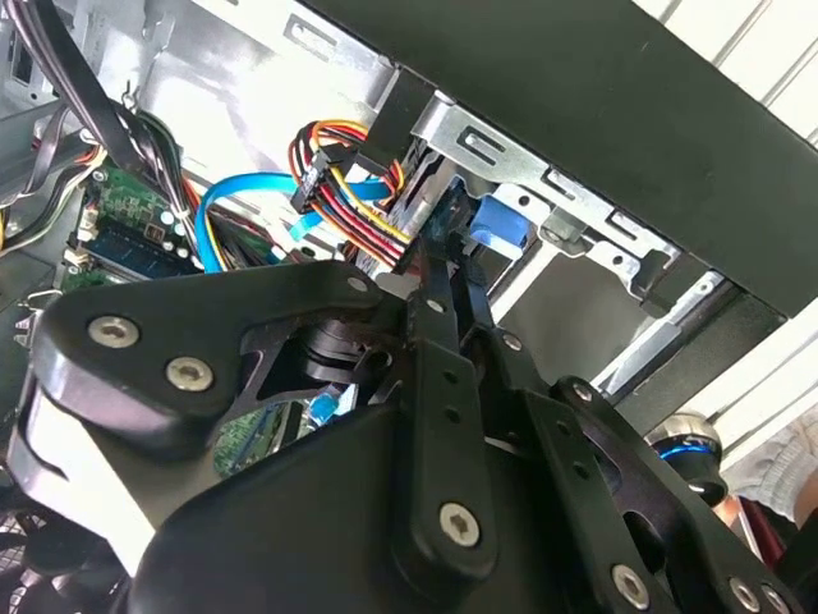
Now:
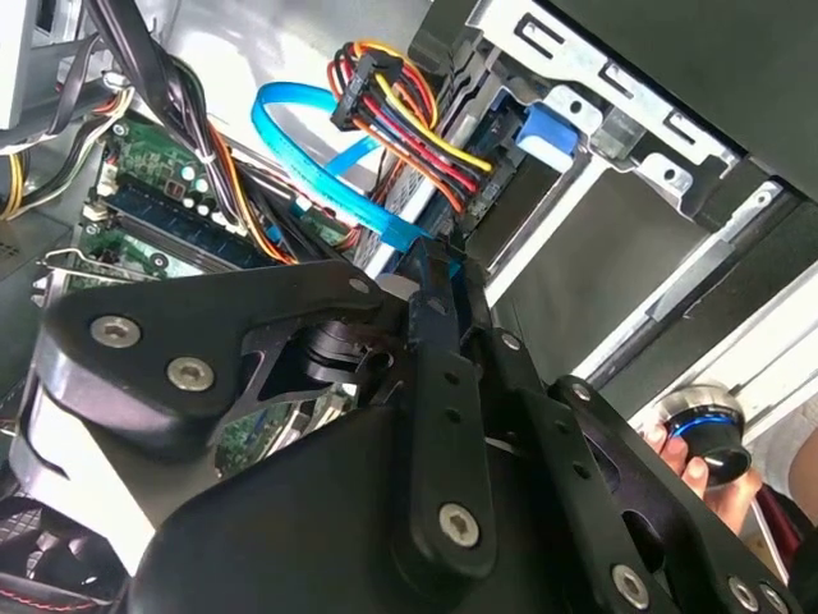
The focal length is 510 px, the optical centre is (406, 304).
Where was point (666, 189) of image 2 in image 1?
[616, 272]
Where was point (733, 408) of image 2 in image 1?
[710, 437]
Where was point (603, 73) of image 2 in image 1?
[545, 177]
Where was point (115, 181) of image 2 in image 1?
[95, 225]
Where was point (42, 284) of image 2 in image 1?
[25, 325]
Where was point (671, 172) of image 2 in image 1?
[619, 258]
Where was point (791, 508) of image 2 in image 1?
[776, 519]
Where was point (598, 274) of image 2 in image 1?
[565, 327]
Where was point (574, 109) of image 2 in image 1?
[523, 202]
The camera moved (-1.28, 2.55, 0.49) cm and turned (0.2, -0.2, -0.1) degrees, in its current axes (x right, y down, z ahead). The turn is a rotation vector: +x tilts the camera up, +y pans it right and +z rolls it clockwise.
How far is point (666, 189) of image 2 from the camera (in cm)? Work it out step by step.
In image 1: (616, 272)
Lens distortion: small
With the camera's turn undone = (616, 272) rotated by (-0.2, 0.2, 0.1) degrees = (618, 274)
Disparity in y = 274 - 189 = 85 px
Pixels from centre = 274 - 304 = -30 px
Depth = (focal length · move down - pixels from centre · move ahead) / disparity = (510 · 2.55 - (-30) · 0.49) / 85 = (1300.5 - (-14.7)) / 85 = 1315.2 / 85 = 15.5 cm
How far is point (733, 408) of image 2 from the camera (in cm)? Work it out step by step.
In image 1: (710, 437)
Lens distortion: small
With the camera's turn undone = (710, 437) rotated by (-0.2, 0.2, 0.1) degrees = (712, 440)
Disparity in y = 440 - 408 = 32 px
Pixels from centre = 440 - 304 = 136 px
Depth = (focal length · move down - pixels from centre · move ahead) / disparity = (510 · 2.55 - 136 · 0.49) / 32 = (1300.5 - 66.64) / 32 = 1233.86 / 32 = 38.6 cm
